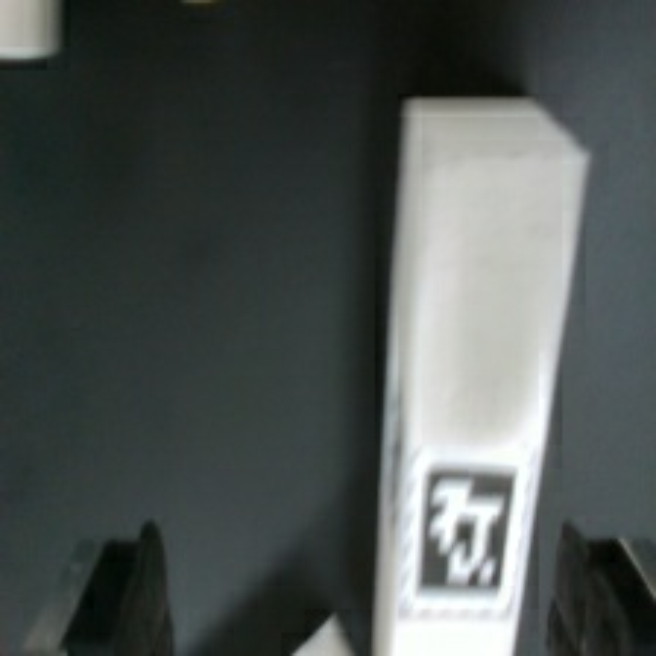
1. Compared with the spot at x=144, y=42, is the spot at x=188, y=484 farther from the camera?
Yes
2. What's the distance to the spot at x=540, y=51 from the camera position? Roughly is fine.
About 0.11 m.
3. When you look at this picture and think about how far things are from the camera, which would you say is nearer, the spot at x=525, y=440 or the spot at x=619, y=426?
It looks like the spot at x=525, y=440 is nearer.
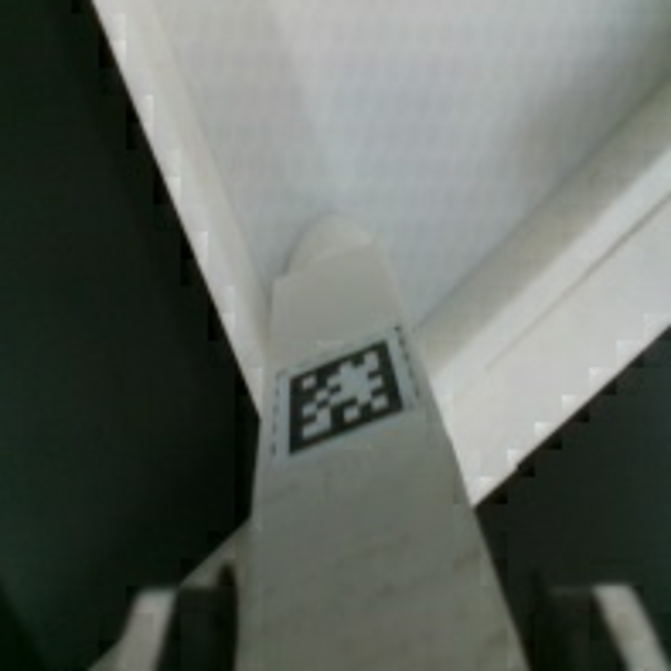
4. Compared with the spot at x=349, y=556, is the spot at x=267, y=441 farther from the camera?
Yes
5. What's the distance to the spot at x=522, y=103 from the camera position? Roughly is fine.
About 0.17 m.
6. When you look at this picture and think about how far things are from the camera, which would you say is nearer, the spot at x=379, y=597 or the spot at x=516, y=376?
It looks like the spot at x=379, y=597 is nearer.
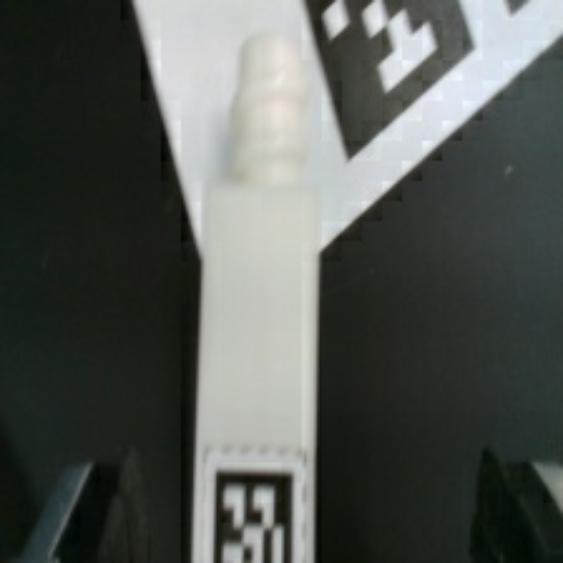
7. Compared with the spot at x=245, y=529, is the spot at x=471, y=154 farther from the camera?
Yes
8. What's the distance to the spot at x=23, y=325 from the camera position? Roughly is fine.
About 0.13 m.
